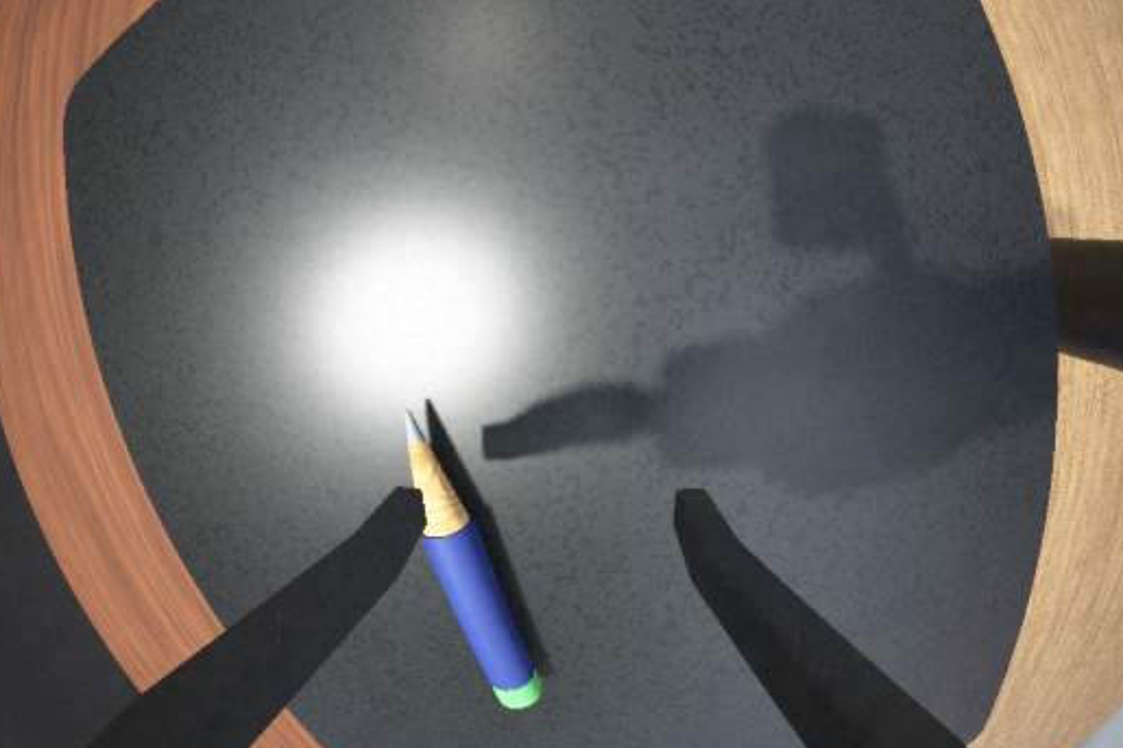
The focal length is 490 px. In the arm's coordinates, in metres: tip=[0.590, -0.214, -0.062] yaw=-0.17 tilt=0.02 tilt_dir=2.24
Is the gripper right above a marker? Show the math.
Marker: pixel (469, 578)
Where the gripper would land: (557, 453)
Error right in the picture ≈ -0.029 m
Error up in the picture ≈ -0.038 m
Picture right, in the arm's axes = (cos(yaw), sin(yaw)) = (cos(-0.17), sin(-0.17)) = (0.986, -0.169)
Picture up, in the arm's axes = (-sin(yaw), cos(yaw)) = (0.169, 0.986)
Move = error right × picture right + error up × picture up = -0.029 × (0.986, -0.169) + (-0.038) × (0.169, 0.986) = (-0.035, -0.033) m
Target = tip + move = (0.590, -0.214) + (-0.035, -0.033) = (0.555, -0.247) m
Distance to move = √((-0.035)² + (-0.033)²) = 0.048 m
Lined up (within 0.02 m)? 0.048 ≥ 0.02, so no
